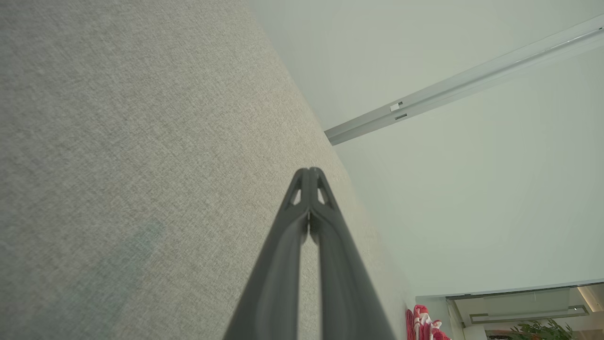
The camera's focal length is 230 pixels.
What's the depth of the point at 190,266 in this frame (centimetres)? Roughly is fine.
14 cm, roughly.
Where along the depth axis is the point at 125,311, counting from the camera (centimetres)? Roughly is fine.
The point at 125,311 sits about 11 cm away.
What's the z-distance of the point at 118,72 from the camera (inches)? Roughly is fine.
5 in or so.
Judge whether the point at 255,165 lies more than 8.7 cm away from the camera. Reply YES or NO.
YES
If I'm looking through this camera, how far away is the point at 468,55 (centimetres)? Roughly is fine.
The camera is 52 cm from the point at 468,55.
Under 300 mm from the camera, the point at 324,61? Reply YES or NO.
NO
